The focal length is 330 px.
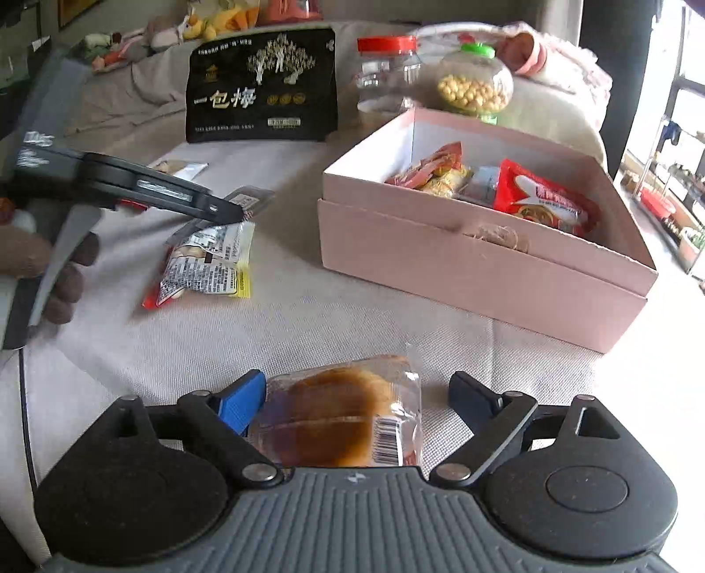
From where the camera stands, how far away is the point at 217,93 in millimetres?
380

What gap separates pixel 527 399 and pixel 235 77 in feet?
1.636

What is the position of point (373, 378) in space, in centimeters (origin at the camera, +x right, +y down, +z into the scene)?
(0.7, 3.5, 14.1)

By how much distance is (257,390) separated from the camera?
0.122 m

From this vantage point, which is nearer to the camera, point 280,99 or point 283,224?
point 283,224

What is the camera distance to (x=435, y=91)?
0.979 feet

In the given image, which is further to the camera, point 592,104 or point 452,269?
point 592,104

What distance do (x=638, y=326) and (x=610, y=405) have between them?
0.088 m

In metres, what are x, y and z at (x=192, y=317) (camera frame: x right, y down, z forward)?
(-0.104, 0.012, 0.191)

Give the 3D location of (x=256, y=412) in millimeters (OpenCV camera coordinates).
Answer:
(-40, 46, 123)

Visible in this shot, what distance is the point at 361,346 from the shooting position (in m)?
0.178

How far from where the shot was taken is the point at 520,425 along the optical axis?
0.234 ft

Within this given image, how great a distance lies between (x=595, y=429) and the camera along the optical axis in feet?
0.227

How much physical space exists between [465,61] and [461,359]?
12.00 inches

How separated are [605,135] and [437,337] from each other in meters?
0.998

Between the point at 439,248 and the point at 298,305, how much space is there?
9.0 cm

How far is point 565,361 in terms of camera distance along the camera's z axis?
0.538 feet

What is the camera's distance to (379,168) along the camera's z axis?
253 mm

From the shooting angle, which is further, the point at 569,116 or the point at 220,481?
the point at 569,116

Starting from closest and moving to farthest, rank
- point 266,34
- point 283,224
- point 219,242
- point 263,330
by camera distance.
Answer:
point 263,330 → point 219,242 → point 283,224 → point 266,34

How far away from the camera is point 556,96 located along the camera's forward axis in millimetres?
295

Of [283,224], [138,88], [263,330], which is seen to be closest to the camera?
[263,330]

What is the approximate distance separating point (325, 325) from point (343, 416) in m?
0.071
